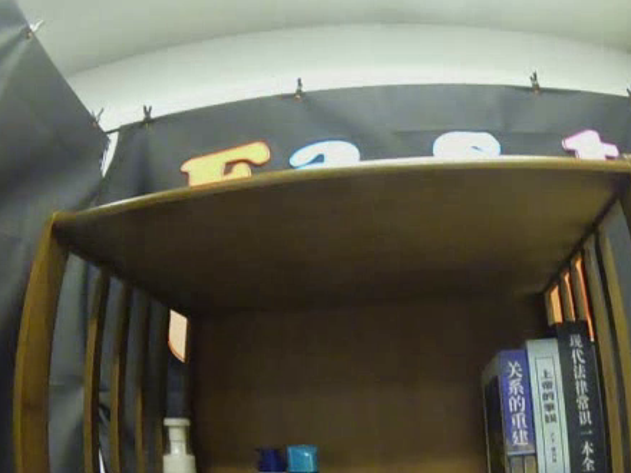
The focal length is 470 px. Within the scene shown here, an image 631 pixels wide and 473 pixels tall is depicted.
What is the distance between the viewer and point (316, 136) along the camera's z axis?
4.919ft

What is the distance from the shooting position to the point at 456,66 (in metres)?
2.24

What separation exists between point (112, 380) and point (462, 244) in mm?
445

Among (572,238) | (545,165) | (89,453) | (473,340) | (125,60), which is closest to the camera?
(545,165)

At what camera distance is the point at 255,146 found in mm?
1522

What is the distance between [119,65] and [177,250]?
9.571 feet

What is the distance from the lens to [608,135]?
1.37 metres

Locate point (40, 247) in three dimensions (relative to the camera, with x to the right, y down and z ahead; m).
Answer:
(-0.295, -0.012, 0.441)

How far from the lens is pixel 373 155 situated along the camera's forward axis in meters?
1.42

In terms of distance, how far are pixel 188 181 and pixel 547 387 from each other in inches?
52.02

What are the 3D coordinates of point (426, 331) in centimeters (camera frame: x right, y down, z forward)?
(16.3, 16.0, 66.4)

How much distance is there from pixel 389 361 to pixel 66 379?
963mm

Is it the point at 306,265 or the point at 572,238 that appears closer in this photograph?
the point at 572,238

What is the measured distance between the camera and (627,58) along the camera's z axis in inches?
89.82

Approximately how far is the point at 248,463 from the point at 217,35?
2.93 metres

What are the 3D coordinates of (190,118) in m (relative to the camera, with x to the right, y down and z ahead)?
(-0.486, -0.530, 1.691)

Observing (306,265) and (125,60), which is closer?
(306,265)

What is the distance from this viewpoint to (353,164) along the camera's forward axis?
0.40 m

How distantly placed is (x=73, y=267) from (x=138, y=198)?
1004mm

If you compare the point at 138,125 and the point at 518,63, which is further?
the point at 518,63

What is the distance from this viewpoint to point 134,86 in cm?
253.0

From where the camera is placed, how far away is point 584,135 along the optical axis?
1.38 metres

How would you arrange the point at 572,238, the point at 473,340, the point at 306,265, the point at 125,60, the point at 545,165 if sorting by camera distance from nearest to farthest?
the point at 545,165 → the point at 572,238 → the point at 306,265 → the point at 473,340 → the point at 125,60
